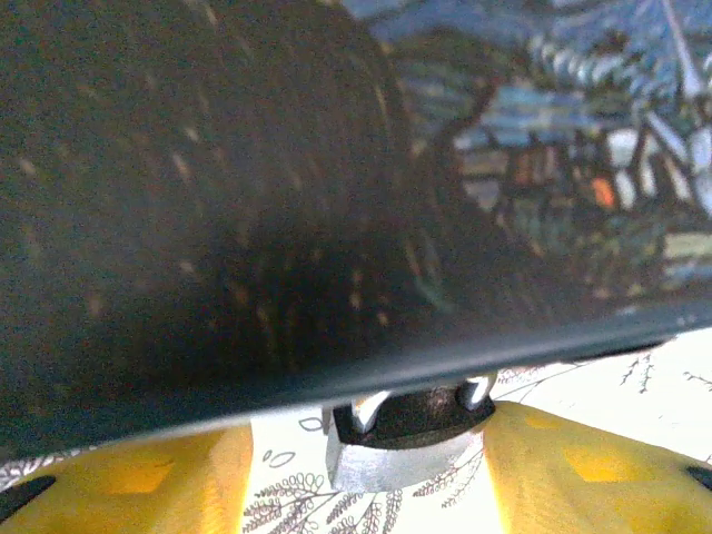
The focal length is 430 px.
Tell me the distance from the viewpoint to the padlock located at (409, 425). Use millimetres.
roughly 77 millimetres
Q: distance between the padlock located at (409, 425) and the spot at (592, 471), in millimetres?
roughly 31 millimetres
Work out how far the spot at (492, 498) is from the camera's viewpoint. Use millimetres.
roughly 109 millimetres
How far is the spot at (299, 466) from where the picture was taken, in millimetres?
roughly 101 millimetres
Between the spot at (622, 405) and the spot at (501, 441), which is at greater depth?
the spot at (622, 405)
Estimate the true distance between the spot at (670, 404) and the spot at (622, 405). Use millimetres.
roughly 16 millimetres
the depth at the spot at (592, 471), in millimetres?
roughly 72 millimetres
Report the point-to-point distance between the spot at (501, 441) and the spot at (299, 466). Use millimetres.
roughly 48 millimetres
